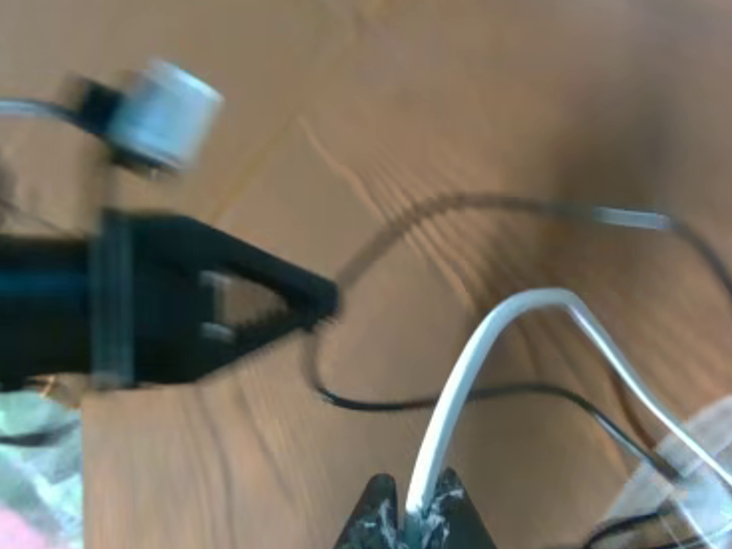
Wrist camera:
The range from the camera to the surface at [307, 494] is 0.442 m.
From the lens, the surface at [635, 315] is about 0.324 m away.
From the viewpoint of this photo, the surface at [659, 548] is 0.264 m away.
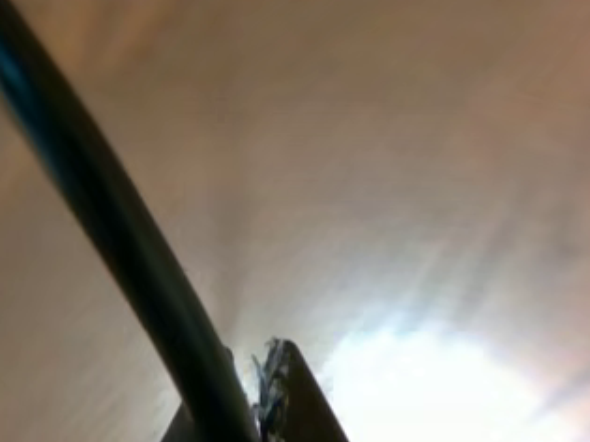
The range from the camera to the surface at [203, 109] is 0.215 m.
From the lens, the surface at [405, 418] is about 0.258 m away.
From the viewpoint of this photo, the surface at [10, 126] is 0.206 m away.
